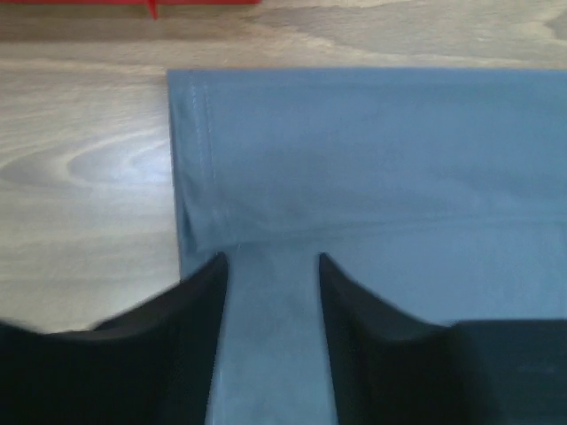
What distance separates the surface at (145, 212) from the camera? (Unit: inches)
Roughly 7.8 in.
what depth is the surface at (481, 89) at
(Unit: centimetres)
Roughly 21.2 cm.
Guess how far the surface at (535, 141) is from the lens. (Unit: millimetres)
Roughly 222 mm.
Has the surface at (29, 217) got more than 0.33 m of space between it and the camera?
No.
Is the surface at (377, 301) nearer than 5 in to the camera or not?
Yes.
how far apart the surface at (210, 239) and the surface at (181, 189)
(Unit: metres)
Roughly 0.033 m.
